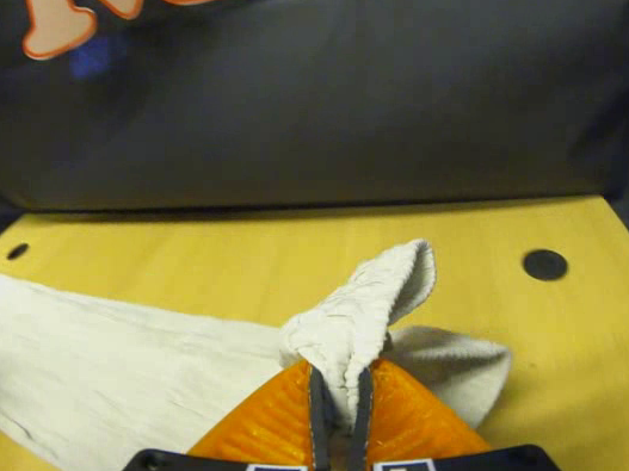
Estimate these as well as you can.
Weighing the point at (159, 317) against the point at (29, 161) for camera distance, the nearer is the point at (159, 317).
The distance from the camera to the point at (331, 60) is 37.0cm.
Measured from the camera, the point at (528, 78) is 34.5cm away.
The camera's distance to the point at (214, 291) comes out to 43.5cm.
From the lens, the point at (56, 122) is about 45.0cm away.
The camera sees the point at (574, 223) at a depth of 41.4cm.
